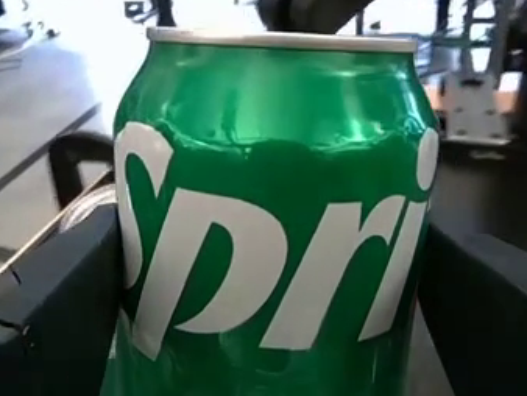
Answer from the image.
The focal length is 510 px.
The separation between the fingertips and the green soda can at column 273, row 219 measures 0.034 meters.
